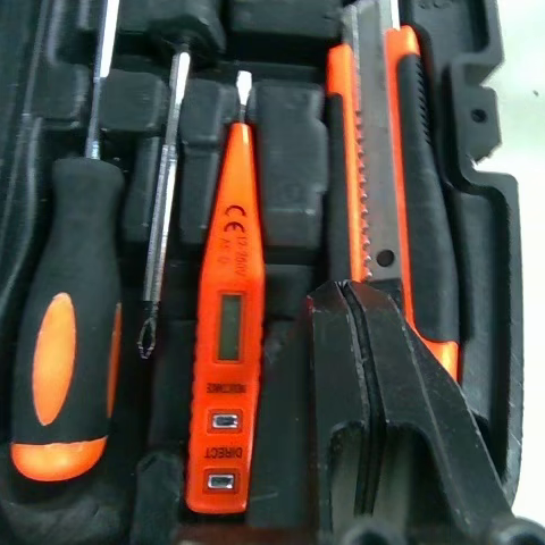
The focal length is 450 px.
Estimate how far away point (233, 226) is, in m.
0.12
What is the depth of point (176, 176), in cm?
12.6
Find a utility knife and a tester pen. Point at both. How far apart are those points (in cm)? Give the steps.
Utility knife: pixel (396, 215), depth ≈ 12.9 cm
Tester pen: pixel (223, 341), depth ≈ 11.5 cm
Gap in the image plane ≈ 5.8 cm
Depth gap = 12.9 - 11.5 = 1.4 cm
Straight-line distance = √(gap in the image plane² + depth gap²) = √(5.8² + 1.4²) = 6.0 cm
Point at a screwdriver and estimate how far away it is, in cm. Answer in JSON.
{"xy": [63, 341], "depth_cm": 10.7}
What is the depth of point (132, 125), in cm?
12.5
